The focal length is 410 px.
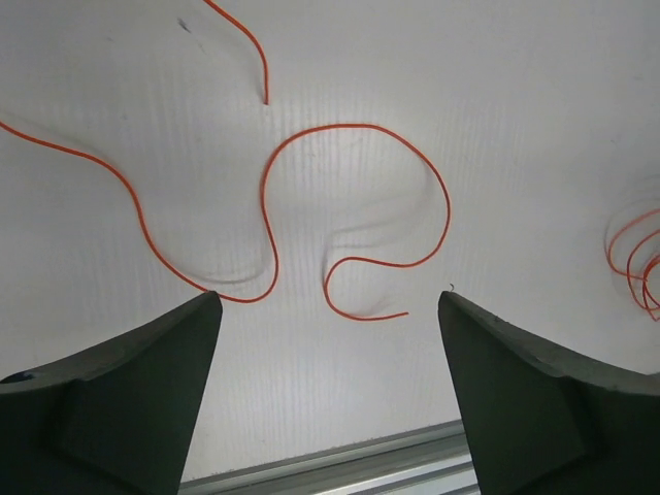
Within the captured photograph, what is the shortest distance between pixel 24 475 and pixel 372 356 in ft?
0.776

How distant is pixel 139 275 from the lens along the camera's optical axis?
21.5 cm

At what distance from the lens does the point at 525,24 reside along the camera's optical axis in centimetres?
24.0

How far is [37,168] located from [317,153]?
135 mm

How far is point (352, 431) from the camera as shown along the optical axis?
0.298 m

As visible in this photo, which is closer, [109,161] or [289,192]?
[109,161]

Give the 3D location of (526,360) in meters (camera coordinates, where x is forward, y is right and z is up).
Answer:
(0.084, 0.040, -0.022)

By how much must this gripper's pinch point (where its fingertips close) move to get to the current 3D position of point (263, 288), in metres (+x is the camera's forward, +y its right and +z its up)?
(0.090, -0.039, -0.003)

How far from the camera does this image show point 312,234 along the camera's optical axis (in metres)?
0.239

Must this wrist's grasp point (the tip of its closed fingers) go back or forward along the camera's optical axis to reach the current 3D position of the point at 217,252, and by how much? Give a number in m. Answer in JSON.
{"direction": "forward", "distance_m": 0.075}

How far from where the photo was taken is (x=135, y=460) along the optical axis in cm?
8.7

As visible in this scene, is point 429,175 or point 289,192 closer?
point 289,192

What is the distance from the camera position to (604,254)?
0.325m

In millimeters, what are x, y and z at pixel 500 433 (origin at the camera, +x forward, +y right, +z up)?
(96, 40, -43)

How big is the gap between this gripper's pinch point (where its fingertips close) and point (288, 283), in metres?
0.097

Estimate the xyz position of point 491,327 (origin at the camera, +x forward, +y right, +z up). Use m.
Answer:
(0.105, 0.041, -0.019)

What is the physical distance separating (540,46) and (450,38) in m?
0.066

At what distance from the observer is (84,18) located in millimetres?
174

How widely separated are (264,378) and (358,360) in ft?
0.212

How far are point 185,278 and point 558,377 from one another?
19.3 cm

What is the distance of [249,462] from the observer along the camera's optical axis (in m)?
0.277

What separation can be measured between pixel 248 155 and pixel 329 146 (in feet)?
0.148

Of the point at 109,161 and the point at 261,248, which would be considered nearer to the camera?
the point at 109,161

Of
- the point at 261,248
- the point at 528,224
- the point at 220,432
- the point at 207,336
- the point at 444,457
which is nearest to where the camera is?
the point at 207,336

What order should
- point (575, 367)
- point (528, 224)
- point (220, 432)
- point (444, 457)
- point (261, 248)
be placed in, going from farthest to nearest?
1. point (444, 457)
2. point (528, 224)
3. point (220, 432)
4. point (261, 248)
5. point (575, 367)

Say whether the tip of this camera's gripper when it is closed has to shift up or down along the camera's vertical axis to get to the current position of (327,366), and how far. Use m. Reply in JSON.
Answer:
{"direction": "down", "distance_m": 0.058}

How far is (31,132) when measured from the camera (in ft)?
0.591
